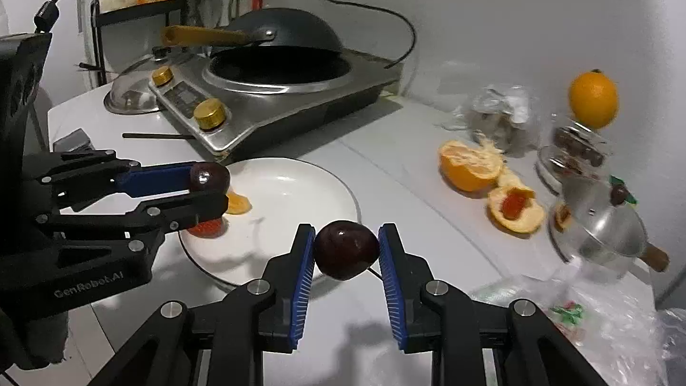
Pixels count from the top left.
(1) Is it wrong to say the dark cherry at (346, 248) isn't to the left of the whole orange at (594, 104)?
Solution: yes
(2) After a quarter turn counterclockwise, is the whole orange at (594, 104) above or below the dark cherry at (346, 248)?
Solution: above
